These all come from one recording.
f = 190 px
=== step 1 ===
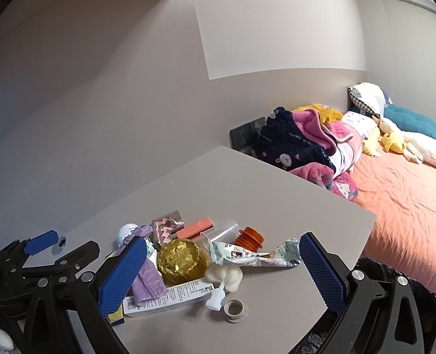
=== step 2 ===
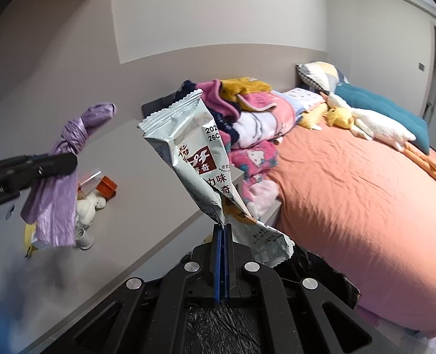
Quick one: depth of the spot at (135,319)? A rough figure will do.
47mm

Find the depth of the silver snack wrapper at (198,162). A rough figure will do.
108mm

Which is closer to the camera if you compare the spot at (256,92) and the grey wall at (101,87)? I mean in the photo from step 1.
the grey wall at (101,87)

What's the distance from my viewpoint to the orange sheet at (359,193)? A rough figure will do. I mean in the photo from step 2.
637mm

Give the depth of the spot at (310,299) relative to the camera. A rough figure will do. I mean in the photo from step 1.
189mm

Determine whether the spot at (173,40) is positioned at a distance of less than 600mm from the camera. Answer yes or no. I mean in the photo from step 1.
yes

